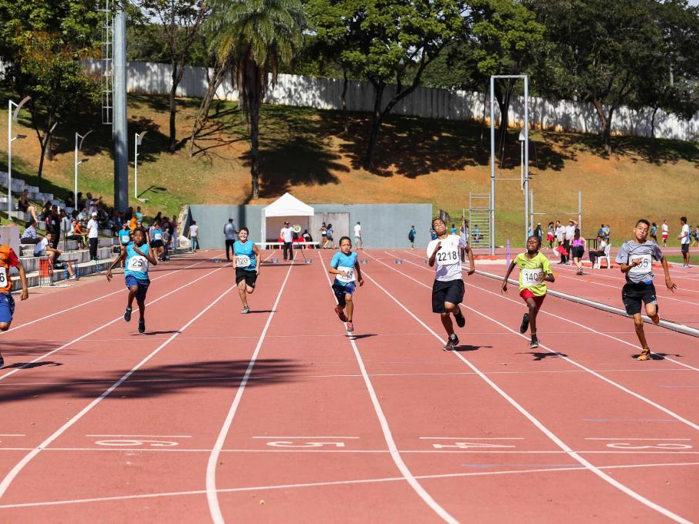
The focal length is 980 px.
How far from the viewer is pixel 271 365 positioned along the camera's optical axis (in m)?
13.3

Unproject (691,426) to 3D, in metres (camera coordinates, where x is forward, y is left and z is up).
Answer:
(9.22, -3.20, -1.54)

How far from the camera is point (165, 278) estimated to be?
1330 inches

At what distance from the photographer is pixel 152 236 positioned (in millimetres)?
43421

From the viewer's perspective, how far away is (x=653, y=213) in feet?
240

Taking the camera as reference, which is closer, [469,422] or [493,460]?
[493,460]

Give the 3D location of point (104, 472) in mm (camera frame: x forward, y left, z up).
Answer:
(7326, 1837, -1578)

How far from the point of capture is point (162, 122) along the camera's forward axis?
76.5 metres

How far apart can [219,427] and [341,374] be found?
3.56 meters

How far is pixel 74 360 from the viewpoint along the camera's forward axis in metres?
13.9

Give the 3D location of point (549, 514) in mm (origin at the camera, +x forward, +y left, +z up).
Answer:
(6284, -1279, -1613)

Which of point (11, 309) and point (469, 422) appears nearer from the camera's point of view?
point (469, 422)

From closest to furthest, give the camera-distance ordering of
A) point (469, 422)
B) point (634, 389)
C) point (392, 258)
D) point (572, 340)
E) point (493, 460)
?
point (493, 460), point (469, 422), point (634, 389), point (572, 340), point (392, 258)

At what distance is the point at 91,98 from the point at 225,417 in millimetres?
60717

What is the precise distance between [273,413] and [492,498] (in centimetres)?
364

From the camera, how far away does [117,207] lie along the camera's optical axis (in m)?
47.3

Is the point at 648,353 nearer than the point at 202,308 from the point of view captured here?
Yes

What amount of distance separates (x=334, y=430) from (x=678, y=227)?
65.2 meters

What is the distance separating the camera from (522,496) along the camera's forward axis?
6728 millimetres

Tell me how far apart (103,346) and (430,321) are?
673cm

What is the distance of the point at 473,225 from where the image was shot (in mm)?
64835

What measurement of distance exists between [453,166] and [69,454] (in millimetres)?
71455

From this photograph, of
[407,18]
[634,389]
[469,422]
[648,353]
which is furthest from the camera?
[407,18]
